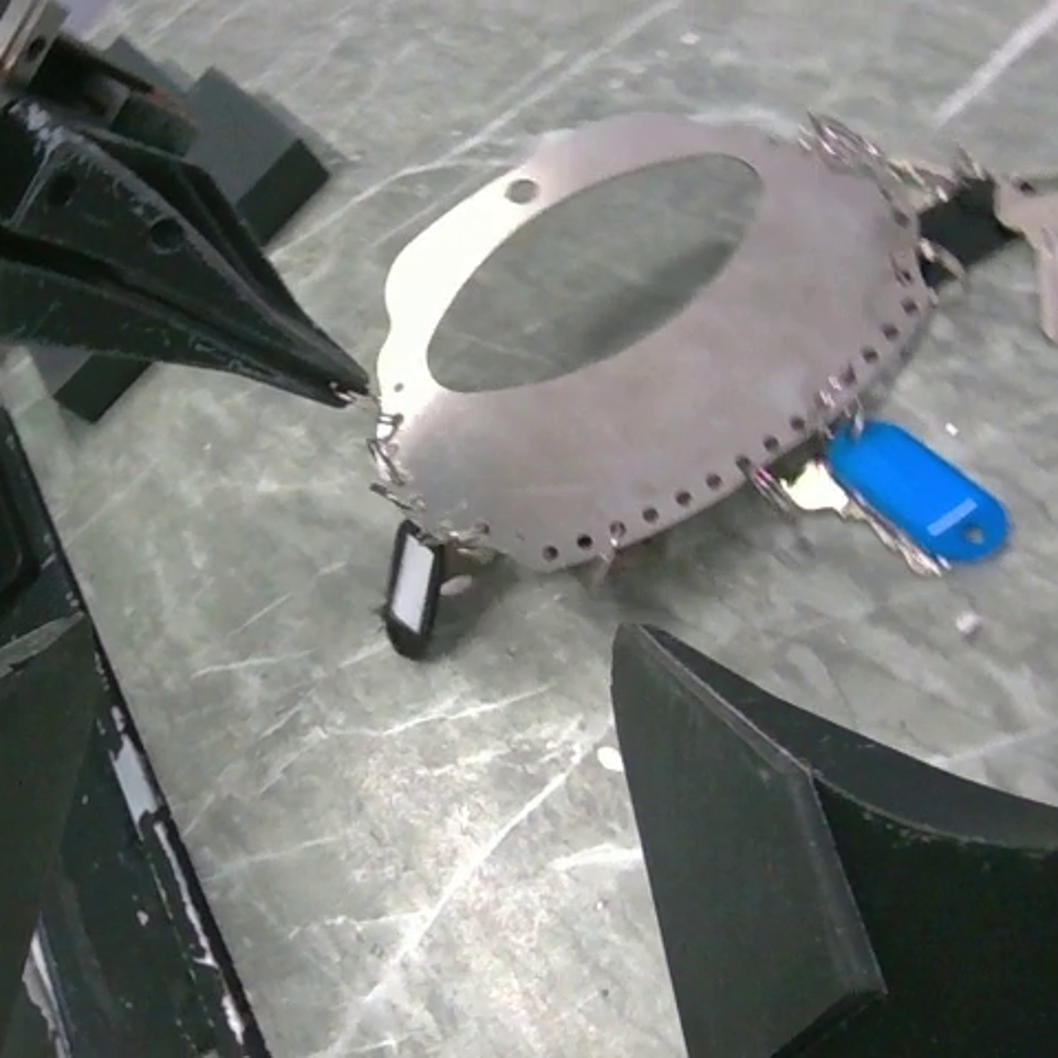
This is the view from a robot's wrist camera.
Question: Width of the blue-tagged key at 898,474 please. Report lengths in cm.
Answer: 2.1cm

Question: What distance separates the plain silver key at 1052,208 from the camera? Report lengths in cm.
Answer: 25.9cm

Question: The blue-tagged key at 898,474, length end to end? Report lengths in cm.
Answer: 4.8cm

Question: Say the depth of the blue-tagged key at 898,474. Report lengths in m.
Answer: 0.245m

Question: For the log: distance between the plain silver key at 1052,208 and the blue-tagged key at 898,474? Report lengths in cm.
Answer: 9.0cm

